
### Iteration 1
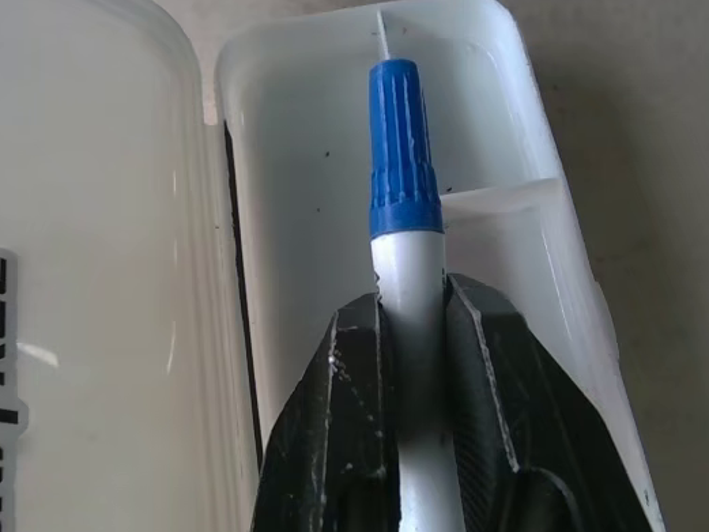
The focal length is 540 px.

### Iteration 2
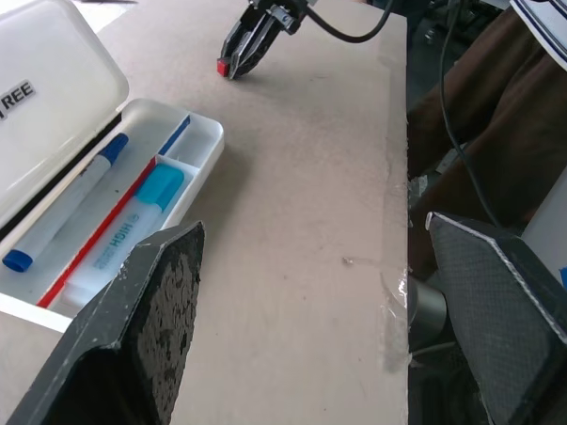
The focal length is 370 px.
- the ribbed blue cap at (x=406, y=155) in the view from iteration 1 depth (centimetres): 10.0
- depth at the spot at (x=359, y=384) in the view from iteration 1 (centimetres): 6.7
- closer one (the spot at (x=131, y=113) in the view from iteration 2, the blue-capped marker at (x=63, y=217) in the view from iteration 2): blue-capped marker at (x=63, y=217) in the view from iteration 2
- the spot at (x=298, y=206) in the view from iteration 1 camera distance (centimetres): 14.6
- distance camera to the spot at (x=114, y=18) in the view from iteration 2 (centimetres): 40.8
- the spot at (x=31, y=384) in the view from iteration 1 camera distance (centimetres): 8.4
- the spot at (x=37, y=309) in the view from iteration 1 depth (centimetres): 8.8
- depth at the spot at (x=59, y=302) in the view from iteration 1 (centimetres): 9.0
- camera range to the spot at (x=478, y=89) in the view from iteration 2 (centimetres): 78.3
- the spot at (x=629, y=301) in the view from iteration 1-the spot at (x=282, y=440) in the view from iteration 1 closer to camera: spot at (x=282, y=440) in the view from iteration 1
